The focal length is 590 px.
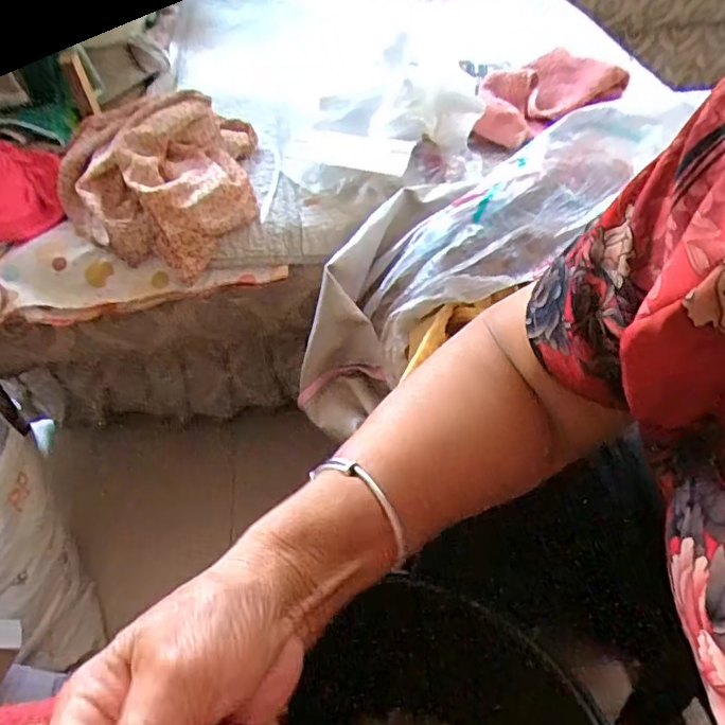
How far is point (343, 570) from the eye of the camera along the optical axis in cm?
26.6

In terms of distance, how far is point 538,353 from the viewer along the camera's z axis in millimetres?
317

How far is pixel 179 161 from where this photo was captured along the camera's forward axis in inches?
27.45

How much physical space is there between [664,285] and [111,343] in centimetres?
69.8

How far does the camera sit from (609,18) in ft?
4.554

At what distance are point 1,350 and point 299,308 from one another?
369 millimetres

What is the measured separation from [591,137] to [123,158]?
0.495 metres

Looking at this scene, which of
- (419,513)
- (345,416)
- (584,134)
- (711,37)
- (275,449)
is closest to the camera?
(419,513)

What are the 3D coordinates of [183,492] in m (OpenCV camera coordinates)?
(-0.322, 0.234, 1.069)

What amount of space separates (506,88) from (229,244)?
0.409 metres

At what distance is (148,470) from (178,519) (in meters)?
0.120

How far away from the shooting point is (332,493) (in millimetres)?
276

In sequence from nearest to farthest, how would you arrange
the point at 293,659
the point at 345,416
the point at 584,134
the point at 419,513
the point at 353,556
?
1. the point at 293,659
2. the point at 353,556
3. the point at 419,513
4. the point at 584,134
5. the point at 345,416

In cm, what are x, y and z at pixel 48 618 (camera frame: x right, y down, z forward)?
(-37.9, 30.9, 71.7)

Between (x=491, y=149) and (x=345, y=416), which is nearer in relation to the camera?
(x=345, y=416)

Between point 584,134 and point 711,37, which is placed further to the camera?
point 711,37

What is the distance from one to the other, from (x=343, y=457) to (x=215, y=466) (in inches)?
32.28

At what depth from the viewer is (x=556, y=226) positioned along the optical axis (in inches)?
21.83

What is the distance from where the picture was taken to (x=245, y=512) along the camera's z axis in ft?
3.685

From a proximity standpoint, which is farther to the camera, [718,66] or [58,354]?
[718,66]

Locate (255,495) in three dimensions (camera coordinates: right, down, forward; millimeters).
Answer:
(-200, 250, 1115)

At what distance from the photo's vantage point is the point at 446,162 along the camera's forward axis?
0.701m

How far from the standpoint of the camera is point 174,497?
1066 millimetres
